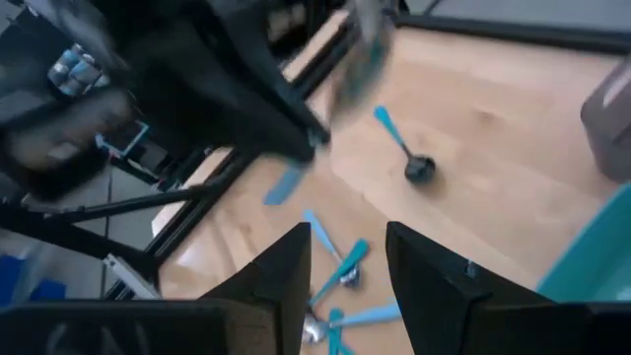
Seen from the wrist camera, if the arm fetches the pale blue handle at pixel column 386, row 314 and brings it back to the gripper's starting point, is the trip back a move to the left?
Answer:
yes
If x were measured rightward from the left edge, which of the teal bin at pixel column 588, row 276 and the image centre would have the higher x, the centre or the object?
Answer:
the object
